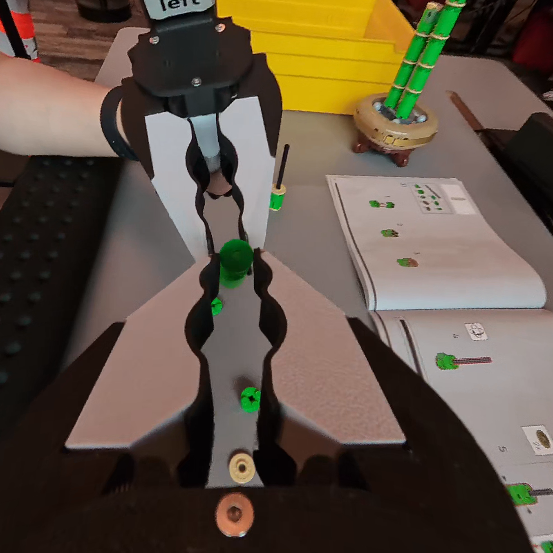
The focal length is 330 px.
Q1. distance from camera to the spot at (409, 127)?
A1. 41.6 cm.

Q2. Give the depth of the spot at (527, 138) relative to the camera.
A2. 48.4 cm.

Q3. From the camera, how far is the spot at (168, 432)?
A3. 6.4 cm.

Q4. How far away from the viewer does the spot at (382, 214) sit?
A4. 39.7 cm.

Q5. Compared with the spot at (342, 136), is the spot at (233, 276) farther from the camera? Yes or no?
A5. No.

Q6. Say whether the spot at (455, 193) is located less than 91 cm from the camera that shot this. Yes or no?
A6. Yes.

